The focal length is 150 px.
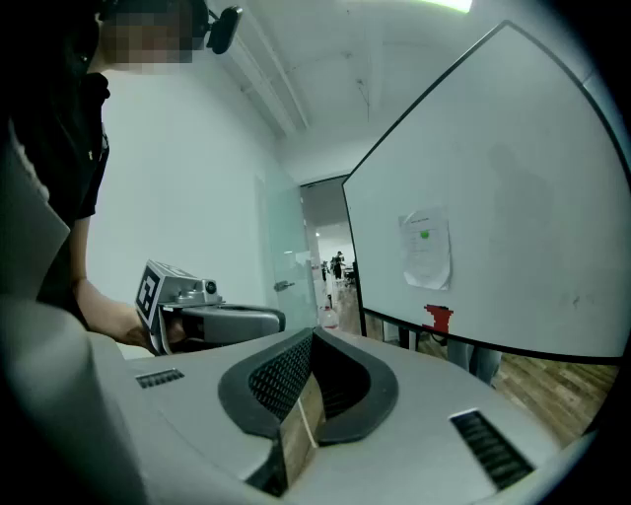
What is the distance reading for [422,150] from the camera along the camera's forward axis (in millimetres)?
416

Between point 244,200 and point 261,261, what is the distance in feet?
2.04

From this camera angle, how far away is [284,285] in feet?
4.30

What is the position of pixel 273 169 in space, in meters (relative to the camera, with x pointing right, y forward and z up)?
(-0.492, 1.532, 0.936)

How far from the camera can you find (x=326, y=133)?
2.04m

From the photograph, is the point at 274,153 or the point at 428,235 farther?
the point at 274,153

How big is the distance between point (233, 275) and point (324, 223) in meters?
1.79

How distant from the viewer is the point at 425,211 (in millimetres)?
463

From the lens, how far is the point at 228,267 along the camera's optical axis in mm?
1034

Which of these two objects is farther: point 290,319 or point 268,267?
point 268,267

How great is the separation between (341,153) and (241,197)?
159.6cm

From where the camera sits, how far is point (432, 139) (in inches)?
14.41

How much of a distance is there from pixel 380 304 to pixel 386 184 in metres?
0.61

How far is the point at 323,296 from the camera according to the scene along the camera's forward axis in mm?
2485

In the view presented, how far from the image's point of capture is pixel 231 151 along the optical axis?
3.869 ft

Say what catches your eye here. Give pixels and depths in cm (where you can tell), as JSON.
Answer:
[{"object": "red eraser", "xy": [438, 317], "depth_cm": 43.0}, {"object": "whiteboard", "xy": [512, 196]}]

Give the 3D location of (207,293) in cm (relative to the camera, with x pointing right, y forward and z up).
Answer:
(-14.1, 16.4, -5.4)

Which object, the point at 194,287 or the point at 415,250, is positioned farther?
the point at 415,250
